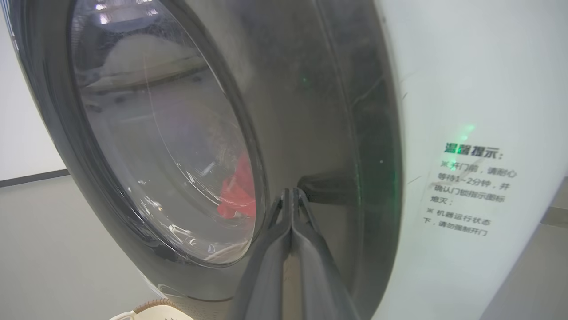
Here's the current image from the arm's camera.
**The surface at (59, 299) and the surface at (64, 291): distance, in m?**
Looks like 0.025 meters.

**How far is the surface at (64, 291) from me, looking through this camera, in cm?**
Looks like 57.7 centimeters.

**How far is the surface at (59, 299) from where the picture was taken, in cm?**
55.5 centimeters or so.

